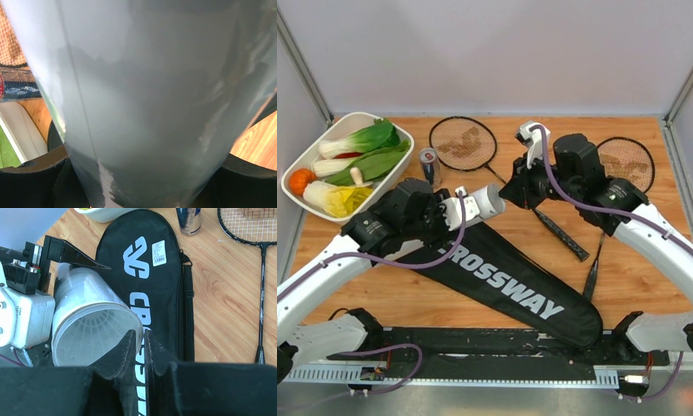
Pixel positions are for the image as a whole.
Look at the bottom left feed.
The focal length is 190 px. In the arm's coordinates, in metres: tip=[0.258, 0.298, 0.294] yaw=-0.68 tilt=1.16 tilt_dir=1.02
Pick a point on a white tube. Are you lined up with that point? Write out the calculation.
White tube: pixel (88, 325)
Where the gripper would land if lowered straight down: (174, 351)
Offset right in the picture ≈ -0.048 m
Offset up in the picture ≈ 0.011 m
Picture right, in the arm's axes = (cos(yaw), sin(yaw)) = (cos(-0.68), sin(-0.68)) = (0.778, -0.629)
Picture up, in the arm's axes = (-sin(yaw), cos(yaw)) = (0.629, 0.778)
Move = offset right · picture right + offset up · picture up = -0.048 · (0.778, -0.629) + 0.011 · (0.629, 0.778) = (-0.030, 0.039) m
Goal = tip + move = (0.258, 0.298) + (-0.030, 0.039) = (0.228, 0.337) m
Length of the move = √((-0.030)² + 0.039²) = 0.049 m
Lined up (within 0.02 m)? 0.049 ≥ 0.02, so no
